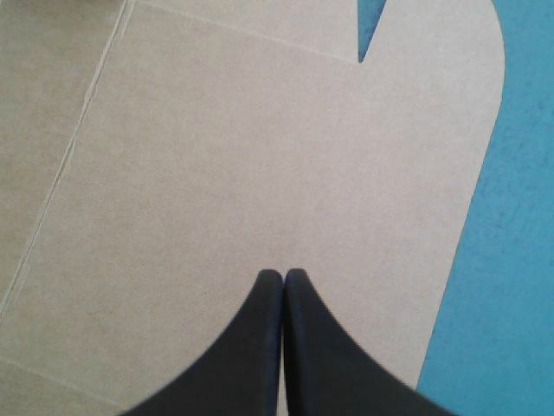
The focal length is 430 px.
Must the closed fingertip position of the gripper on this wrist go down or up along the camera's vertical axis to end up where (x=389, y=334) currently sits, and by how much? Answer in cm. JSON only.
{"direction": "down", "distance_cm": 6.6}

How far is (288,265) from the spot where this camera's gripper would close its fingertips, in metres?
0.178

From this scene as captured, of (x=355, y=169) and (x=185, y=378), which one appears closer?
(x=185, y=378)

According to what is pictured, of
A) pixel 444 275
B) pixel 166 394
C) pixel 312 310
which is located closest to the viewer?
pixel 166 394

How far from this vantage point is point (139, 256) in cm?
30.3

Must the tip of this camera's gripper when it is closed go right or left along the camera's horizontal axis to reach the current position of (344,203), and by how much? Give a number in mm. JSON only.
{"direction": "right", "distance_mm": 47}

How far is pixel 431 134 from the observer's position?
0.308 m

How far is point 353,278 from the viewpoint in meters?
0.295

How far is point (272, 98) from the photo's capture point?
1.043 feet

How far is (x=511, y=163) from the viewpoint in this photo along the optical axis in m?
0.302

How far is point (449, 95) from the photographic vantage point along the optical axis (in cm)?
31.1

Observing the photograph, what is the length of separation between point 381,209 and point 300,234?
5.9cm

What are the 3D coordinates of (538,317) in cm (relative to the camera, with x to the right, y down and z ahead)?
(17.4, 8.6, 28.6)

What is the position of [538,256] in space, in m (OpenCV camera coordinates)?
(0.177, 0.046, 0.292)

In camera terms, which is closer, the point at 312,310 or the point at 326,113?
the point at 312,310

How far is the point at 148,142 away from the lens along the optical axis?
12.47 inches

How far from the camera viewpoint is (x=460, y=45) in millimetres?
316

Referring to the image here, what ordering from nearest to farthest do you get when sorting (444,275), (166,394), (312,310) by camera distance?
(166,394) → (312,310) → (444,275)

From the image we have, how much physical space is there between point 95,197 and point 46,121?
0.231 ft

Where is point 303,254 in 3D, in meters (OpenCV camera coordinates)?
(0.019, 0.047, 0.299)

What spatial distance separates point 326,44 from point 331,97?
0.041m

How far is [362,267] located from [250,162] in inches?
4.26

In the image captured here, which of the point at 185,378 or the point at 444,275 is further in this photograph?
the point at 444,275

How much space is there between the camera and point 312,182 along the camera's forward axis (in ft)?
1.006

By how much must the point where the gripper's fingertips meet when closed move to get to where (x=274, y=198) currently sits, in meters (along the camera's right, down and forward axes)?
(-0.002, -0.024, 0.184)

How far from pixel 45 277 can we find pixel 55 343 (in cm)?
4.5

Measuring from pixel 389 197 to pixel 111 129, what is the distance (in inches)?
8.25
